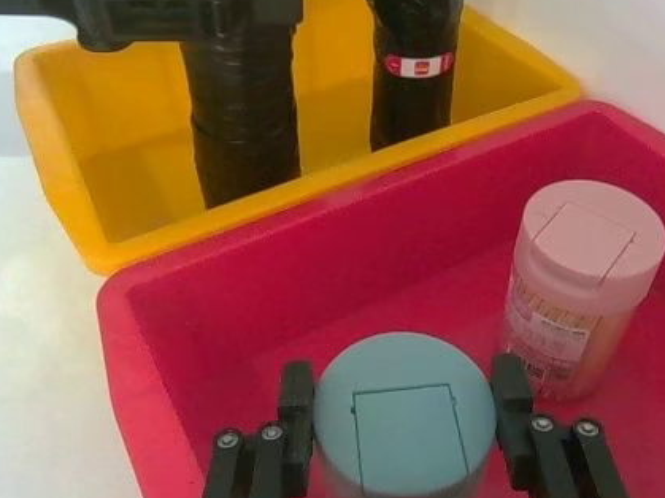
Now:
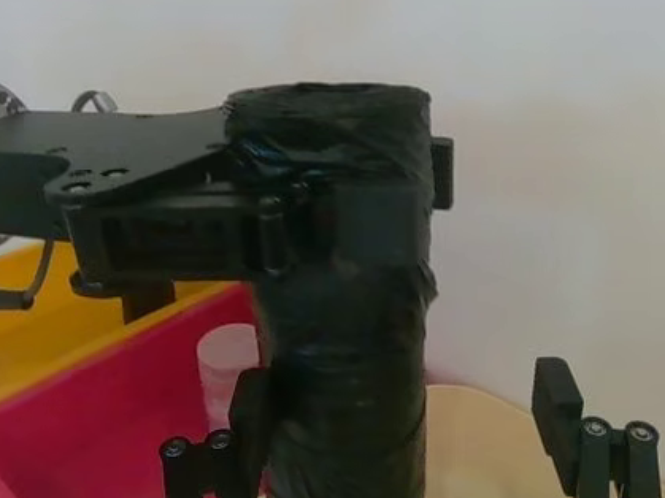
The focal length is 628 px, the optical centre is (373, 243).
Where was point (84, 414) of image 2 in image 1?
[309, 283]
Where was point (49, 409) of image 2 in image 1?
[259, 270]
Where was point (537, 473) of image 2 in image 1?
out of view
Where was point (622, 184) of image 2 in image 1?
out of view
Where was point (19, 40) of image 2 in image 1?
out of view
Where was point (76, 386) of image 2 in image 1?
[304, 239]
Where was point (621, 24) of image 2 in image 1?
out of view
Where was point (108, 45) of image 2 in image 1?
out of view
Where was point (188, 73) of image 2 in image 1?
out of view
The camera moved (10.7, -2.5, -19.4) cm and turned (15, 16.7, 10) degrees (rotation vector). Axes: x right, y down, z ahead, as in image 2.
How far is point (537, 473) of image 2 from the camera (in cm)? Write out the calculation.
Same point in image 1: out of view, so can't triangulate
Estimated depth ≈ 37.9 cm
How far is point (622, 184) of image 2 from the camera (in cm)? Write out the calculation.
Same point in image 1: out of view, so can't triangulate
Estimated depth ≈ 30.6 cm
